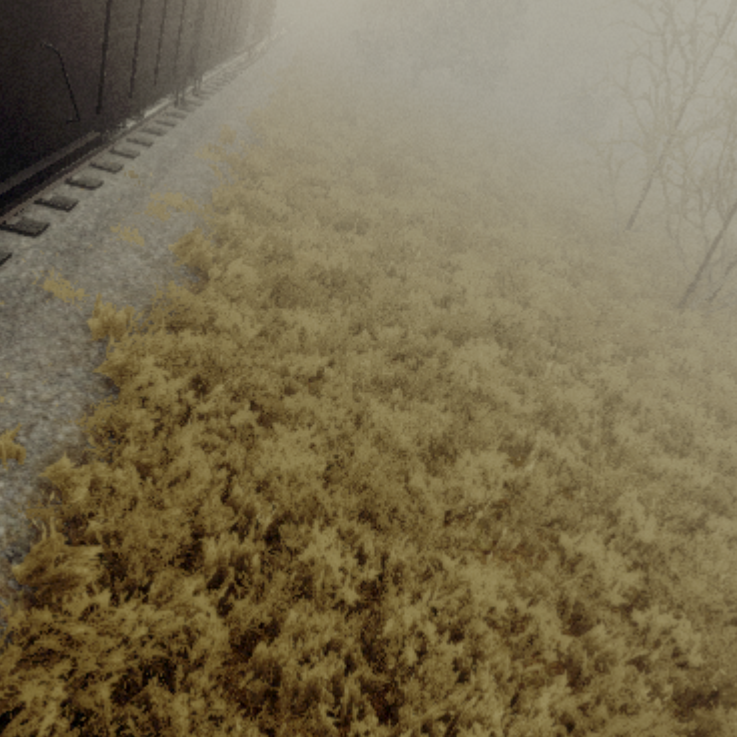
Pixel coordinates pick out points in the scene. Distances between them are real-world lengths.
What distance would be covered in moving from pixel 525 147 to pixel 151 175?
22761mm

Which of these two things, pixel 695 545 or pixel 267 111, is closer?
pixel 695 545

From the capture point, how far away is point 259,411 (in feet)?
20.1

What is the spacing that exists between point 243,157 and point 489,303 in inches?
283

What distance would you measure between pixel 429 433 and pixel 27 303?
430 centimetres

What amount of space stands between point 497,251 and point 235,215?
584 centimetres

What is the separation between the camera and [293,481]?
555cm

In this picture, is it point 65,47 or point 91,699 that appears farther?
point 65,47

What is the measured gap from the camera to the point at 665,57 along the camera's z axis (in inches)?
637

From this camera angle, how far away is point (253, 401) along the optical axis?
6570 millimetres

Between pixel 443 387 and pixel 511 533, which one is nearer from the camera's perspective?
pixel 511 533

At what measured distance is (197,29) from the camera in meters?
12.0

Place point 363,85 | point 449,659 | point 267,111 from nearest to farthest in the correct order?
1. point 449,659
2. point 267,111
3. point 363,85

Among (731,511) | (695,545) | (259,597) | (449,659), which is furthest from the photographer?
(731,511)

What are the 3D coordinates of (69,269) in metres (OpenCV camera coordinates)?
(-3.39, -1.13, 6.91)

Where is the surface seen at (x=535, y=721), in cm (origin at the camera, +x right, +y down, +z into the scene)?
(103, 222, 425)

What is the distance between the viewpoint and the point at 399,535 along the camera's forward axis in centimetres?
532

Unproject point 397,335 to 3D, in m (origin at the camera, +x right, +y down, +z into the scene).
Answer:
(0.34, -0.44, 8.32)

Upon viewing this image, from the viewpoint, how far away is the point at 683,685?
16.8 feet

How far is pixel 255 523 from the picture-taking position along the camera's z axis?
4747 millimetres

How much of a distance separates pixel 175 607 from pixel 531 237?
40.1 feet

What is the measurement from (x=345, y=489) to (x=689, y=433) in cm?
562
